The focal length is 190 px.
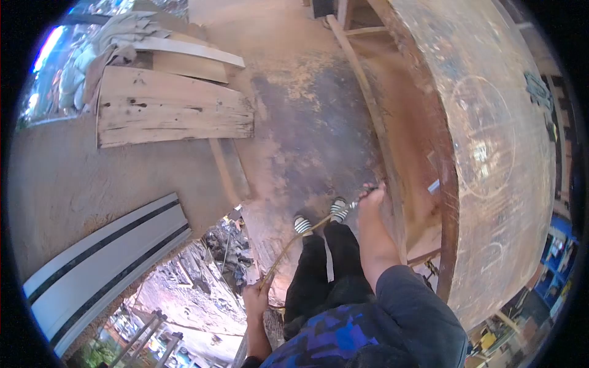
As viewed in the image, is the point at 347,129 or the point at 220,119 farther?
the point at 347,129

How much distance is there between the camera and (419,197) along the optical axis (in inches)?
47.53

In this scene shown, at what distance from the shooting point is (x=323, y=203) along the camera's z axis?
4.249 ft

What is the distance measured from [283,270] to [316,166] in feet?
3.05

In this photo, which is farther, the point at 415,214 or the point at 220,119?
the point at 415,214

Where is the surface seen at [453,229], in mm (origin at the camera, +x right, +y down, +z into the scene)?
(456, 106, 398)

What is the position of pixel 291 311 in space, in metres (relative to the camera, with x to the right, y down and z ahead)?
(-0.020, 0.423, 0.580)

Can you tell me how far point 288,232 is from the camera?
140.6cm

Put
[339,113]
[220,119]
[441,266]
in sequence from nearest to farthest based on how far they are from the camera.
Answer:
[441,266] < [220,119] < [339,113]

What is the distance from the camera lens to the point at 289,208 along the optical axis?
4.390 ft

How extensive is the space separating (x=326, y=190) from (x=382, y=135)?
0.53 m

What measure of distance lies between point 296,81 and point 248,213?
1.03 m

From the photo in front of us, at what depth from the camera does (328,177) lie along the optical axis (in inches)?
49.73

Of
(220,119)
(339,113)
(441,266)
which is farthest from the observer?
(339,113)

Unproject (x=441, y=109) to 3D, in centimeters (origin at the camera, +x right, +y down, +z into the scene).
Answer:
(34.2, -19.6, 31.3)

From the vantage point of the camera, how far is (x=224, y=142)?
1165 mm

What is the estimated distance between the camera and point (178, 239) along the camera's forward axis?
61.9 cm

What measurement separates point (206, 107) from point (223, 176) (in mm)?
444

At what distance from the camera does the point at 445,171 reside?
39.1 centimetres

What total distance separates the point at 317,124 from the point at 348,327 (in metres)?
1.15

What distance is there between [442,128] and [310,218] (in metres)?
1.07

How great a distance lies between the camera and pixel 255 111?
1.20 metres
